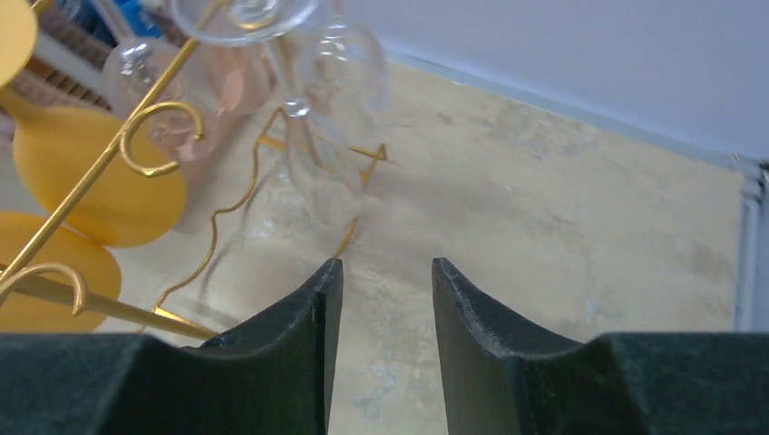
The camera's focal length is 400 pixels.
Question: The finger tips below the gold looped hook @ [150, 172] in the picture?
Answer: yes

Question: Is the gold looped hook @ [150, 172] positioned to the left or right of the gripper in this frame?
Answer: left

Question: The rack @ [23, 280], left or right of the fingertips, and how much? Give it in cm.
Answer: left by 12.7 cm

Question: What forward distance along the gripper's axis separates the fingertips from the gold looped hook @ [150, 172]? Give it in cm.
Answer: 2.6 cm

